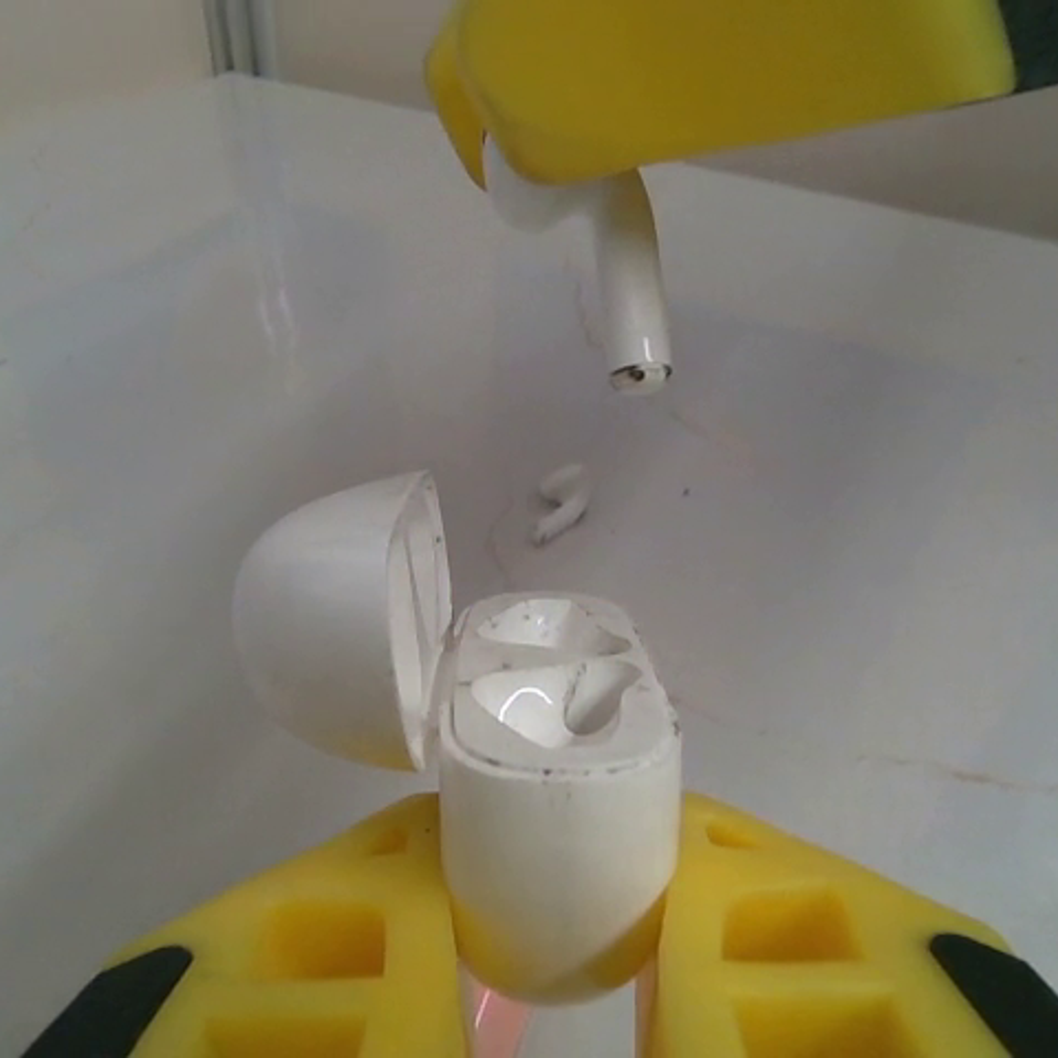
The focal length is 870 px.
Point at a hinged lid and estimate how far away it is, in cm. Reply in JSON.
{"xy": [340, 611], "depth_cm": 6.3}
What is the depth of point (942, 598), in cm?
26.4
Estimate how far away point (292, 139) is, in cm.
56.1
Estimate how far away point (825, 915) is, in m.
0.067
